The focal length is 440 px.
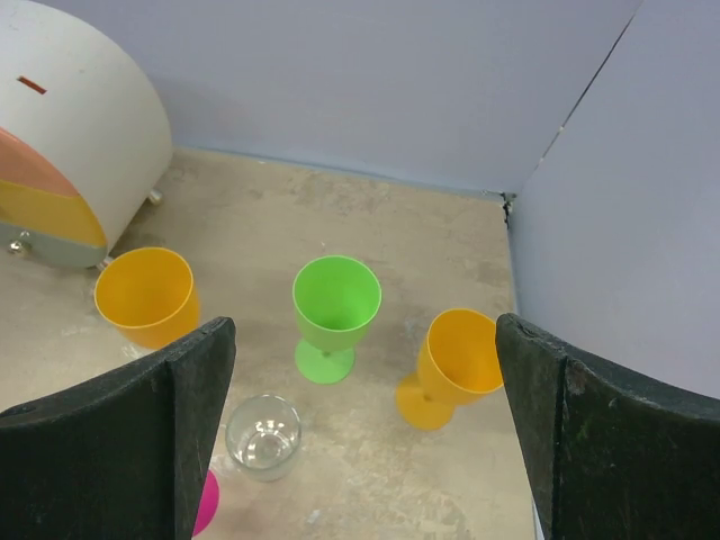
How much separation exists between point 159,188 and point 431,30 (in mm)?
446

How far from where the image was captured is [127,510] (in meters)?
0.083

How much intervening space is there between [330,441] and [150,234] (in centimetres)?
37.7

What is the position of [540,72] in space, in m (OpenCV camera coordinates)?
(0.235, -0.276, 0.595)

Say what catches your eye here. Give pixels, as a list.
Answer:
- clear glass [262,437]

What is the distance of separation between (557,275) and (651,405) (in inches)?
22.47

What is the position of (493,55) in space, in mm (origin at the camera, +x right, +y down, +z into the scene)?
(167, -292, 580)

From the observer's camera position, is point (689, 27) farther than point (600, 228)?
No

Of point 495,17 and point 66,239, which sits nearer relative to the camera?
point 66,239

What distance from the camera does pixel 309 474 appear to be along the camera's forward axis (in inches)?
19.09

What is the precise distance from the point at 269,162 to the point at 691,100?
0.559 meters

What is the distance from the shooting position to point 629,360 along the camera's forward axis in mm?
433

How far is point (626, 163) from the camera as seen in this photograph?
0.495 m

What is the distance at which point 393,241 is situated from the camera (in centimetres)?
67.2

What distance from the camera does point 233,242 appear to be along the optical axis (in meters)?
0.629

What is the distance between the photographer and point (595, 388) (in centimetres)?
8.5

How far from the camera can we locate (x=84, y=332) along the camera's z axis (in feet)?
1.734

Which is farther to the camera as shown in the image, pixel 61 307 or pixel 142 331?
pixel 61 307
